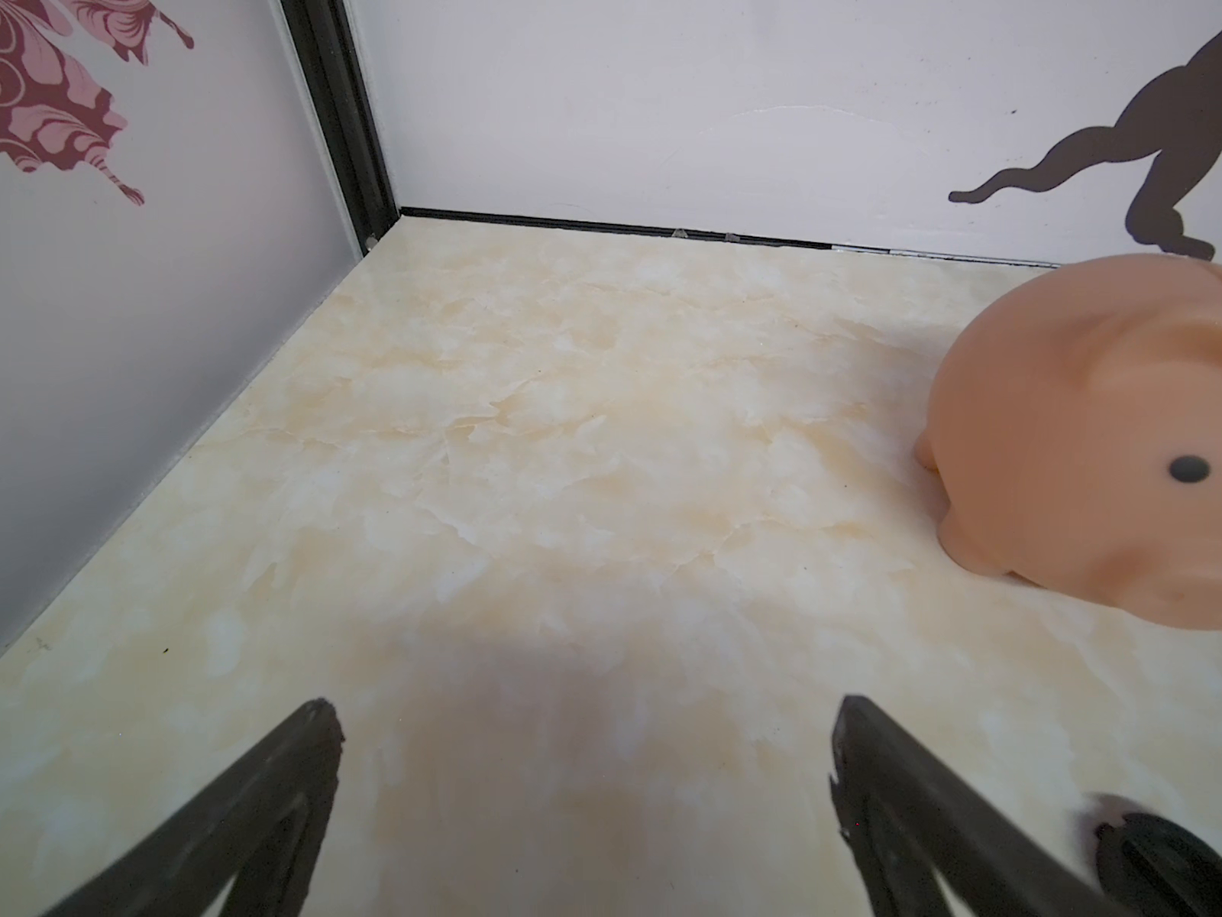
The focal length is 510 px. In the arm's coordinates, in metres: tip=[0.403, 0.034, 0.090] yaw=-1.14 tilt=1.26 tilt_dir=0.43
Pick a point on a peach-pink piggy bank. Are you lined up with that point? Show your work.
Peach-pink piggy bank: at (1116, 437)
Going straight down, the gripper lands at: (580, 827)
Error right in the picture: about 0.153 m
Error up in the picture: about 0.070 m
Picture right, in the arm's axes = (cos(yaw), sin(yaw)) = (cos(-1.14), sin(-1.14)) = (0.418, -0.909)
Picture up, in the arm's axes = (-sin(yaw), cos(yaw)) = (0.909, 0.418)
Move = error right * picture right + error up * picture up = 0.153 * (0.418, -0.909) + 0.070 * (0.909, 0.418) = (0.128, -0.110) m
New position = tip + move = (0.403, 0.034) + (0.128, -0.110) = (0.531, -0.076) m
Length of the move = sqrt(0.128^2 + (-0.110)^2) = 0.169 m
Lined up (within 0.02 m)? 0.169 >= 0.02, so no
